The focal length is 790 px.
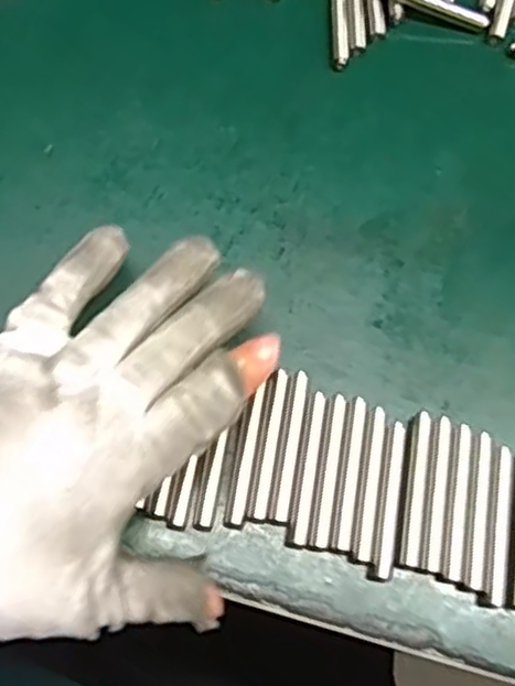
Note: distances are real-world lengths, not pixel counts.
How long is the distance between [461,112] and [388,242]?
3.08 inches

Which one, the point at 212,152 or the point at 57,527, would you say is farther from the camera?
the point at 212,152

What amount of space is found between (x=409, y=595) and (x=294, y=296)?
0.123 m

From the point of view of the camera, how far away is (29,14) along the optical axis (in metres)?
0.360

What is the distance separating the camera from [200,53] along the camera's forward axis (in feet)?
1.189

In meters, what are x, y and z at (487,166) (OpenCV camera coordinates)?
(0.102, -0.079, 0.357)

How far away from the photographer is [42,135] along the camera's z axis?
34.2 centimetres

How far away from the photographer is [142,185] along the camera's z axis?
33.8 centimetres

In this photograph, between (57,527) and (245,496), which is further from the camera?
(245,496)

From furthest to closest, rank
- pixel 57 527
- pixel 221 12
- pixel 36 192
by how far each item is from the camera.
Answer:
pixel 221 12, pixel 36 192, pixel 57 527

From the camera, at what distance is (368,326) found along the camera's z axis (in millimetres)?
325

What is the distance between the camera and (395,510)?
0.296 meters

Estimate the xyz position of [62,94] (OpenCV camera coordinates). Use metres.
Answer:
(-0.088, -0.113, 0.349)

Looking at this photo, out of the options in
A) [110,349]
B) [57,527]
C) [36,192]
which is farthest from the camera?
[36,192]

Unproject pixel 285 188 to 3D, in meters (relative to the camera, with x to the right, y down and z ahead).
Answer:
(0.012, -0.067, 0.343)

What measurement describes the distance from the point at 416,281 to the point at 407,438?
6.9cm

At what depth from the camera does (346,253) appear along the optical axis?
0.335 m

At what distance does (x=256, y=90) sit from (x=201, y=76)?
0.086 ft

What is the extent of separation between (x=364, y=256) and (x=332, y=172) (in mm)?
43

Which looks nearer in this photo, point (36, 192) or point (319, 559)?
point (319, 559)

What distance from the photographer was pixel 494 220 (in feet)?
1.137

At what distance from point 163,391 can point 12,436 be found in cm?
5.3

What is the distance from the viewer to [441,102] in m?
0.366
